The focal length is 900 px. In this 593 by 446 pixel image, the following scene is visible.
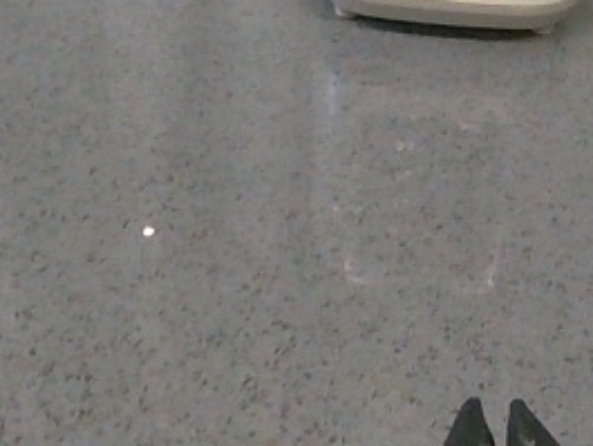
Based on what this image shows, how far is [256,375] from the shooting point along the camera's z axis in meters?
0.298

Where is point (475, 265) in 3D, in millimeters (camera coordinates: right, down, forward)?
(71, 17, 346)

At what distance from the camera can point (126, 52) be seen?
50.4cm

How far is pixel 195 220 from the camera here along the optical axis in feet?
1.230

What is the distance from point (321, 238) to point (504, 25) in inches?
7.70

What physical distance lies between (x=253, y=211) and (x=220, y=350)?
0.087 metres

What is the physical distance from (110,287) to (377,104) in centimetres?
18.1

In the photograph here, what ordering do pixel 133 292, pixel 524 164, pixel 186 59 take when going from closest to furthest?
pixel 133 292 → pixel 524 164 → pixel 186 59

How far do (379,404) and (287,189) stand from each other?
13.6 centimetres

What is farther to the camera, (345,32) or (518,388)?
(345,32)

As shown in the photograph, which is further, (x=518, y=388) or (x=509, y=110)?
(x=509, y=110)

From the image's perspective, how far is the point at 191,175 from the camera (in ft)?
1.328

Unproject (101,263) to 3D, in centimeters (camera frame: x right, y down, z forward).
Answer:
(-7.4, 1.6, 35.3)

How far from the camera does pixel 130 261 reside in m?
0.354

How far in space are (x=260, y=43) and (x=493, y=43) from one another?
0.438ft

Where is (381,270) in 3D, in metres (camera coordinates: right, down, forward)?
(0.033, 0.018, 0.345)

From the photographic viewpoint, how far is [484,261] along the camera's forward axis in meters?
0.349

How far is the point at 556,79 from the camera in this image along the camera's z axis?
477 mm

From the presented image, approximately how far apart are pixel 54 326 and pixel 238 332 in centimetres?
6.4

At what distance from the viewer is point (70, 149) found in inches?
16.70

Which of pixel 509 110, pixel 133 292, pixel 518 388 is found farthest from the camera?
pixel 509 110

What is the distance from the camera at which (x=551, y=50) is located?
1.657ft

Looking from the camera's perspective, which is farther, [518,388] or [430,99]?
[430,99]
